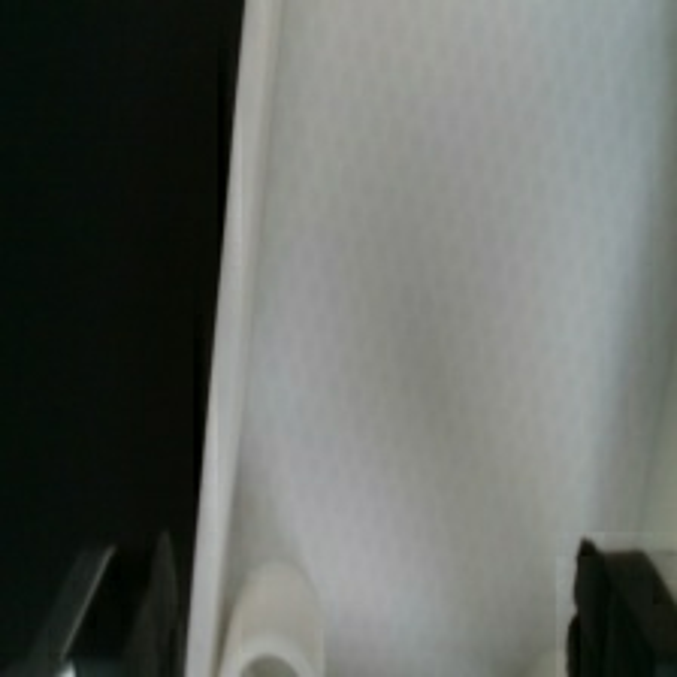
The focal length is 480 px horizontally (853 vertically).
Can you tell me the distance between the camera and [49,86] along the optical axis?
5.88 inches

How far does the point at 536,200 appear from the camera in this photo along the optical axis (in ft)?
0.51

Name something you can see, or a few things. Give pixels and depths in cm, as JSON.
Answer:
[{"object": "tabletop", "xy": [424, 303], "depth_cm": 15.9}, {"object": "round socket", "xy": [267, 621], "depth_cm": 14.4}]

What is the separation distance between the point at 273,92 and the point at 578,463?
4.94 inches

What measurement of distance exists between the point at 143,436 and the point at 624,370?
16.4 centimetres

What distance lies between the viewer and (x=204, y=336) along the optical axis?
0.16 meters

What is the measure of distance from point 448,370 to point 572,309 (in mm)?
43

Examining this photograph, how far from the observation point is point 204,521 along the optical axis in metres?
0.16

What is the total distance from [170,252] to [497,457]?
0.12 meters

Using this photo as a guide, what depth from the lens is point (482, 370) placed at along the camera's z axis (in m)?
0.16

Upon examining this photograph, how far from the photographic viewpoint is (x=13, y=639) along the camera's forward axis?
17.1cm

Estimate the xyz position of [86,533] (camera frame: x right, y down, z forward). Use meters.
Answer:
(-0.089, 0.039, 0.167)

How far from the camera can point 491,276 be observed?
159mm

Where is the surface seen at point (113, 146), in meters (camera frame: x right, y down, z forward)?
(-0.073, -0.033, 0.152)

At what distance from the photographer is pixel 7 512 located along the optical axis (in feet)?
0.54
